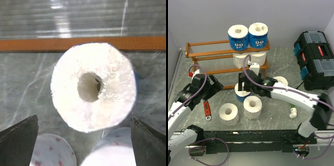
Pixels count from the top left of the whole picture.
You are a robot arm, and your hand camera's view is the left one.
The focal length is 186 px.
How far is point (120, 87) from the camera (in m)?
0.21
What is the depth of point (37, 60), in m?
0.36
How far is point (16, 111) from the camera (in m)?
0.38
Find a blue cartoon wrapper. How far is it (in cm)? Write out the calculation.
Pixel: (93, 86)
Endpoints: (86, 43), (103, 128)
Size in the image = sqrt((103 - 86)^2 + (128 - 43)^2) = 87 px
Actual size ≈ 10.4 cm
Depth = focal length * actual size / size in the image = 186 * 10.4 / 87 = 22.2 cm
